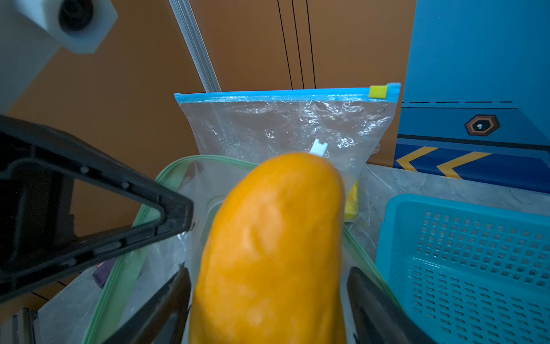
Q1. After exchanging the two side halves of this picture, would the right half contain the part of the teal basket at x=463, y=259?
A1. no

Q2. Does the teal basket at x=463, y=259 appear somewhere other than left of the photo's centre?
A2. yes

